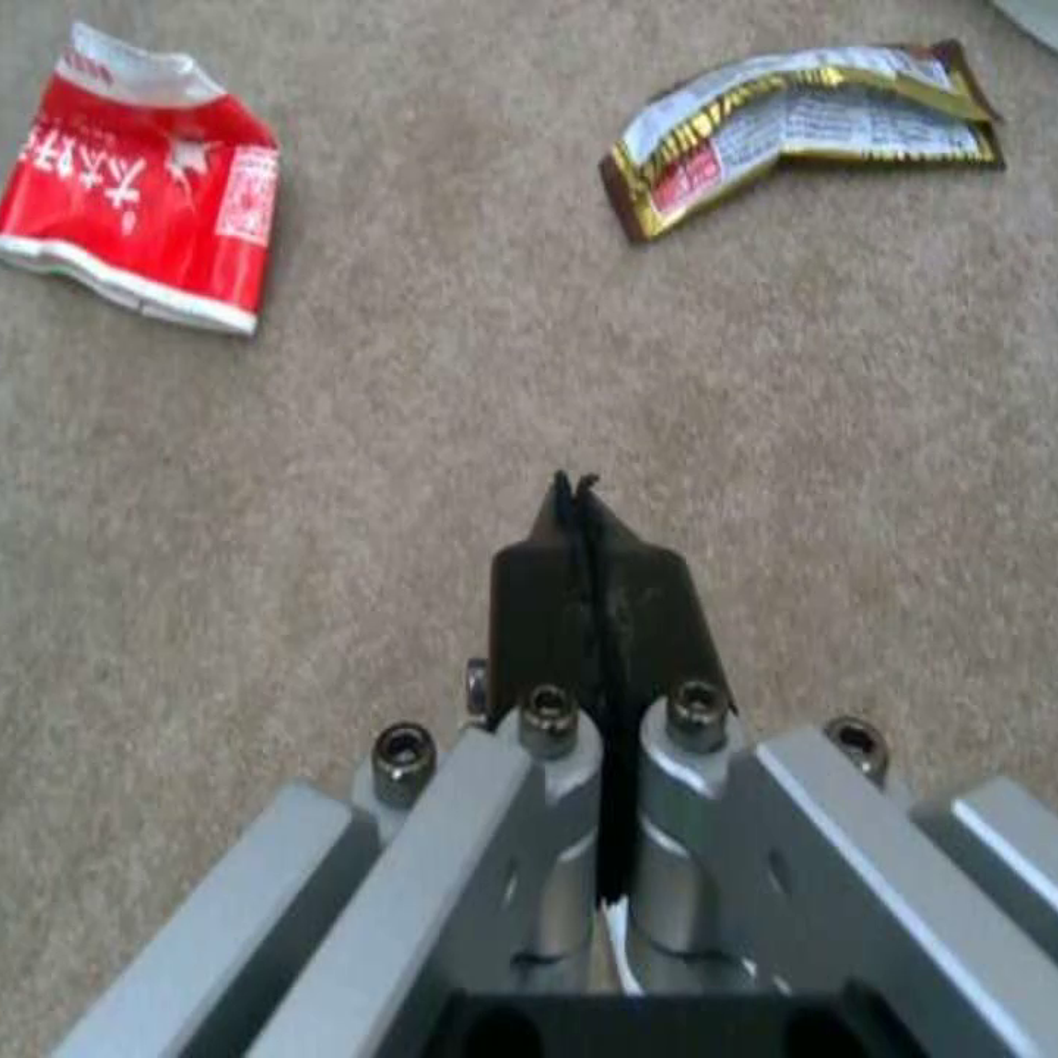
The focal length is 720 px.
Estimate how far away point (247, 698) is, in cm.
27.0
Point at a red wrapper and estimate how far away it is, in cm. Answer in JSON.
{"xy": [143, 191], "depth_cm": 34.6}
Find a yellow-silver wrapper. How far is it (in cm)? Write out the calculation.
Pixel: (804, 125)
Opposite edges: (601, 170), (979, 89)
Apparent size = √((979 - 601)² + (170 - 89)²) = 387 px
Real size ≈ 19.0 cm
Distance = focal length × real size / apparent size = 720 × 19.0 / 387 = 35.3 cm
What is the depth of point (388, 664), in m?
0.270
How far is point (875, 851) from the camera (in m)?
0.067
